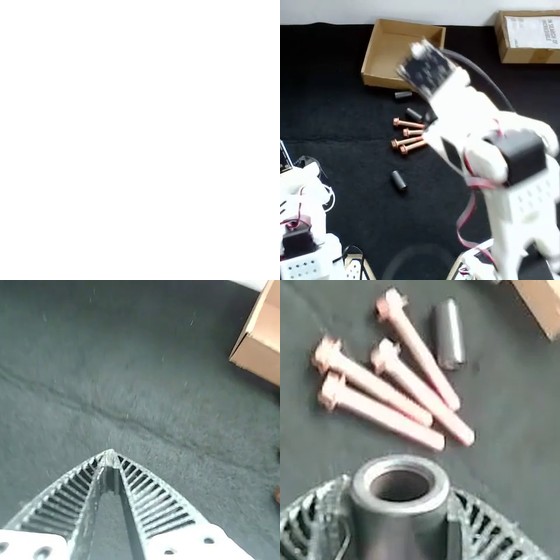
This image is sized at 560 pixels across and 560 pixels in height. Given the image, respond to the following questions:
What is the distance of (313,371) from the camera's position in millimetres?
368

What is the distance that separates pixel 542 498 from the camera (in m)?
0.394

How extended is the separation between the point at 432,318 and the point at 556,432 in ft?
0.363

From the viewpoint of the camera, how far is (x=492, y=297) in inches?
16.35

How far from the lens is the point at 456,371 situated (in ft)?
1.295

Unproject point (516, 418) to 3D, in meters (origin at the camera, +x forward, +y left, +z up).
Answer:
(0.401, -0.062, 0.001)

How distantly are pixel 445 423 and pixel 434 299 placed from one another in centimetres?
8.5

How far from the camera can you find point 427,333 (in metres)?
0.390

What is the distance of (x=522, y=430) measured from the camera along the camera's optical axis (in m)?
0.401

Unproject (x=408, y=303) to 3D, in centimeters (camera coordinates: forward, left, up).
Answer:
(39.4, 0.7, 7.5)

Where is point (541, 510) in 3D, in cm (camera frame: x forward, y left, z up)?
(39.2, -7.7, -5.7)

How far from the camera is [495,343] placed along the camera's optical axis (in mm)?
408

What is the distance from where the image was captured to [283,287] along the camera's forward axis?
1.229ft

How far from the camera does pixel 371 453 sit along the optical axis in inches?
14.43

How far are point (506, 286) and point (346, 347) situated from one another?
122 millimetres

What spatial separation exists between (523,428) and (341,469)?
4.83 inches

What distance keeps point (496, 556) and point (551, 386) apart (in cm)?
31.6

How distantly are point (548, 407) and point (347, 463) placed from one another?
14.1cm
